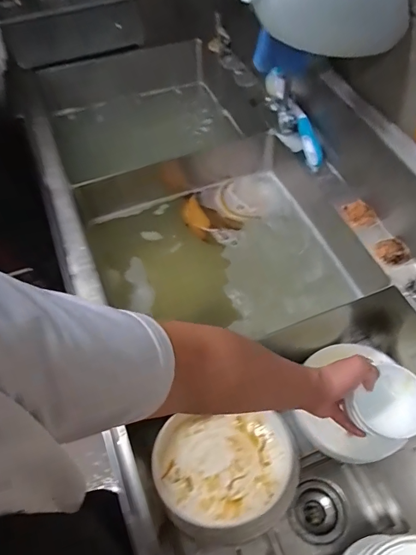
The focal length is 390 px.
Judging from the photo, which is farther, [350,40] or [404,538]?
[350,40]

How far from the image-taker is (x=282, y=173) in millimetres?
1122

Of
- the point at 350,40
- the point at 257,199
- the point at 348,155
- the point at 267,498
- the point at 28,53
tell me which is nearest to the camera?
the point at 267,498

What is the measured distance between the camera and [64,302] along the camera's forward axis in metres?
0.277

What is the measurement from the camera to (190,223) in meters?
1.001

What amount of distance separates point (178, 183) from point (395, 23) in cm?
58.2

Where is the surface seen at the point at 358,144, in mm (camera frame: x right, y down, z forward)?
(318, -272, 829)

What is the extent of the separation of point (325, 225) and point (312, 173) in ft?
0.859

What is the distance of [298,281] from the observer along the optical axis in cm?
90.5

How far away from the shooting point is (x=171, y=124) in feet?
4.185

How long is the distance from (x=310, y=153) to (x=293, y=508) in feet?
2.569

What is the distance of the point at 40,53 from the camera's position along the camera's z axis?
126.6cm

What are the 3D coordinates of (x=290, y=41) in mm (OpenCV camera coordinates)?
(136, -375, 667)

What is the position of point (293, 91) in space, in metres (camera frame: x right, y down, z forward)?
(0.208, -0.432, 0.964)

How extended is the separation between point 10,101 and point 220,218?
0.957m

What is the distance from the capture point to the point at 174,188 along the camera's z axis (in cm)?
107.6

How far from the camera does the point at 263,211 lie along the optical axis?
3.420 feet

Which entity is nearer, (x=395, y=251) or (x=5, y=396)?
(x=5, y=396)

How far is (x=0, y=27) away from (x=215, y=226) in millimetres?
841

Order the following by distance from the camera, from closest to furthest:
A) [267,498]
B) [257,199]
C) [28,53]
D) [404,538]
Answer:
1. [404,538]
2. [267,498]
3. [257,199]
4. [28,53]

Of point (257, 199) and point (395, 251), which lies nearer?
point (395, 251)

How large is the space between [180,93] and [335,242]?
0.719 m

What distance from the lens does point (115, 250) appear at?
95.0 cm
